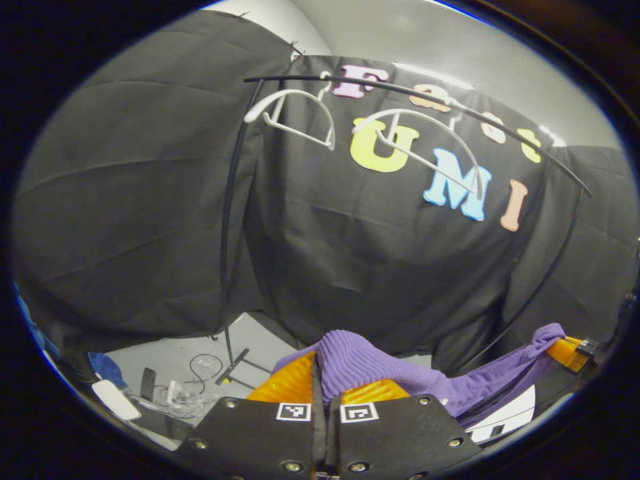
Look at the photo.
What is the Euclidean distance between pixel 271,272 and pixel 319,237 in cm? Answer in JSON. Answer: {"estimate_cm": 35.7}
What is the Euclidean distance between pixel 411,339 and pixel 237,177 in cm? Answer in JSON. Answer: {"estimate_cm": 144.3}
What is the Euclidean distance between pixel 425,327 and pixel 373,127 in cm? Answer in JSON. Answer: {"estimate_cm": 131.6}
